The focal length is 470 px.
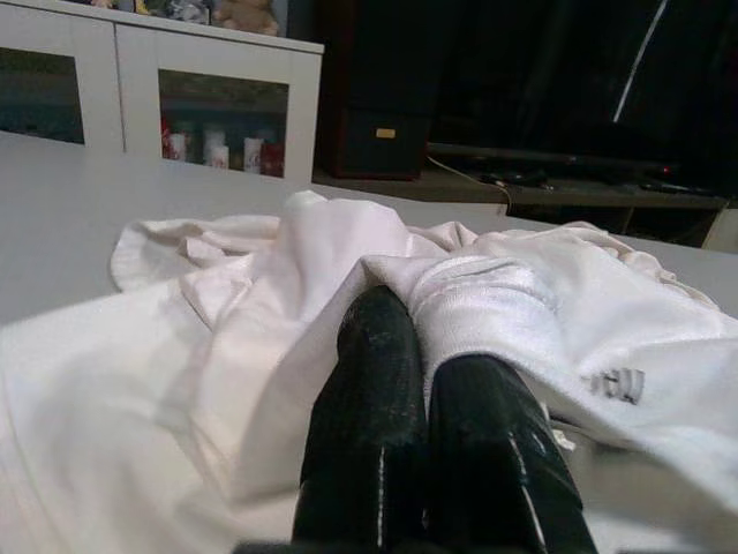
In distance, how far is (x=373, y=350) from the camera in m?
0.069

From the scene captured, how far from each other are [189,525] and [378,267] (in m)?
0.107

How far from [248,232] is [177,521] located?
27.5cm

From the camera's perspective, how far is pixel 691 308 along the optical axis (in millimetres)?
247

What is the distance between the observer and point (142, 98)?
81.5cm

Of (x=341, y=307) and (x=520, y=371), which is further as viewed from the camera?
(x=341, y=307)

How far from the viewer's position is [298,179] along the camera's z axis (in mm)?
980

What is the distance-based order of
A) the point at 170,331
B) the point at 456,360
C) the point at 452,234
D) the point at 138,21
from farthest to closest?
the point at 138,21 → the point at 452,234 → the point at 170,331 → the point at 456,360

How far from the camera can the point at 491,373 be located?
0.065 meters

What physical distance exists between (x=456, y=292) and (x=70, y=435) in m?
0.172

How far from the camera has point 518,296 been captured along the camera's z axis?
0.085m

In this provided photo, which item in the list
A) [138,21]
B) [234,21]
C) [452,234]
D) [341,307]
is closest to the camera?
[341,307]

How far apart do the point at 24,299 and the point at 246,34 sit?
27.82 inches

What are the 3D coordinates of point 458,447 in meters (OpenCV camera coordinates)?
(0.011, 0.021, 0.060)

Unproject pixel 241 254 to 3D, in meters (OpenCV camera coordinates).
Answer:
(-0.108, -0.021, 0.383)

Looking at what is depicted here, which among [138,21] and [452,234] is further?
[138,21]

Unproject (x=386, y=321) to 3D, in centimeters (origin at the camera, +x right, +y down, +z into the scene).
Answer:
(0.2, 0.7, 7.5)

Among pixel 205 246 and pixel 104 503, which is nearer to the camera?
pixel 104 503

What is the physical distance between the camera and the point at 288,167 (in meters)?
0.966

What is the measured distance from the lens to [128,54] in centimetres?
78.1

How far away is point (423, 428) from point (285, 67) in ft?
3.088

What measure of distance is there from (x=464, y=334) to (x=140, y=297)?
0.829 ft

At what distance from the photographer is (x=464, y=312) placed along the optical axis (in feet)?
0.253
